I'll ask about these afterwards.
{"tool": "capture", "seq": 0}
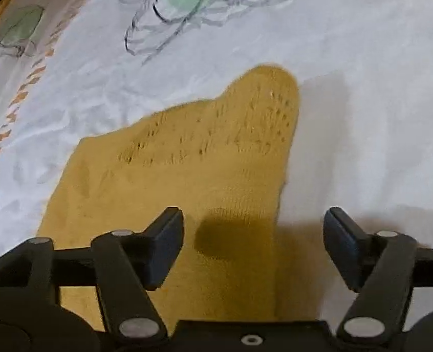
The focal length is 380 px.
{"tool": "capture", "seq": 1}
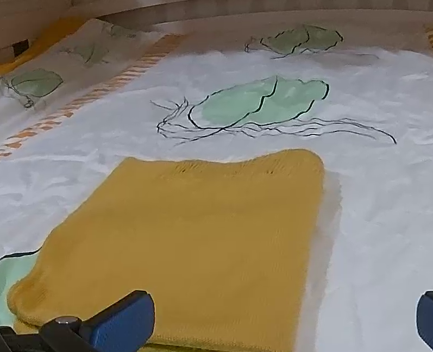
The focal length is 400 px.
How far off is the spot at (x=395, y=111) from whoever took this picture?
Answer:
About 531 mm.
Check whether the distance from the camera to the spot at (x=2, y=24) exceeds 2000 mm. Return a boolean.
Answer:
False
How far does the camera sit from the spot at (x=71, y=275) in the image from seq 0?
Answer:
About 92 mm.
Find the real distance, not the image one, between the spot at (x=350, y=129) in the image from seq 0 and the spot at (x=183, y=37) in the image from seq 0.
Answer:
About 244 mm.
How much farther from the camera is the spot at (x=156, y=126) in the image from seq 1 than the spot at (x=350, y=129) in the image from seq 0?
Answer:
460 mm.
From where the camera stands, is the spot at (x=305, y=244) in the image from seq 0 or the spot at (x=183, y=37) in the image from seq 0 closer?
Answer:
The spot at (x=305, y=244) in the image from seq 0.
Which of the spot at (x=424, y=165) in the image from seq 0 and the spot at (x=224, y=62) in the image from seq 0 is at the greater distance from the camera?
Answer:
The spot at (x=224, y=62) in the image from seq 0.
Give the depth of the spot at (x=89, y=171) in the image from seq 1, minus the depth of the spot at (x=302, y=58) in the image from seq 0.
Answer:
253 mm.
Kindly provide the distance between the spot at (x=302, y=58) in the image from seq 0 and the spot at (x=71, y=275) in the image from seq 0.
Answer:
About 210 mm.
